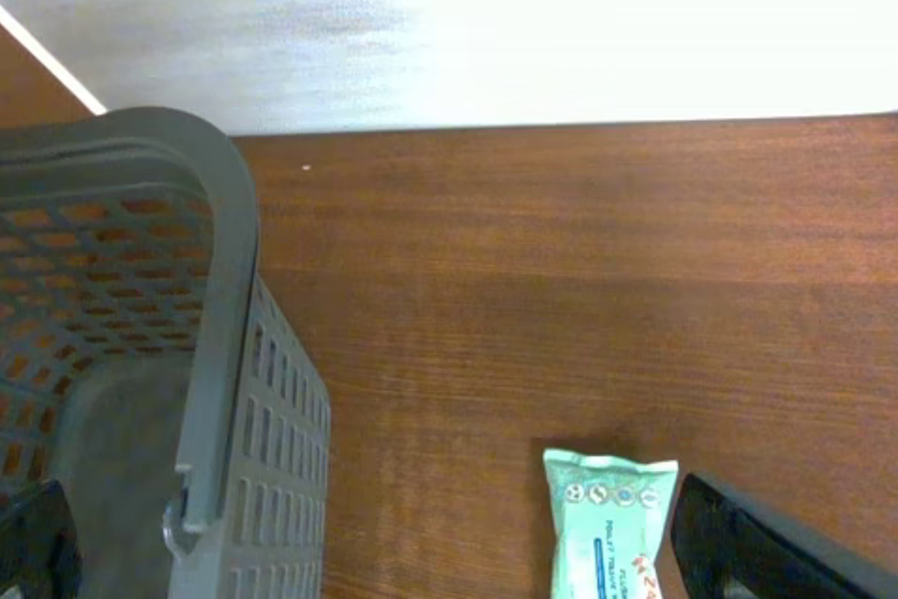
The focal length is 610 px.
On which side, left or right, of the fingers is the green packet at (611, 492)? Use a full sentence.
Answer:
Horizontally, the green packet at (611, 492) is offset from the gripper to the right.
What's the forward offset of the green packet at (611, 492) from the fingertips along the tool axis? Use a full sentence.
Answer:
The approach depth from the fingertips to the green packet at (611, 492) is about 229 millimeters.
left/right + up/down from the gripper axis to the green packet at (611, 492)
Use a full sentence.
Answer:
The alignment correction needed for the green packet at (611, 492) in the end effector's frame is 152 millimeters to the right and 217 millimeters down.
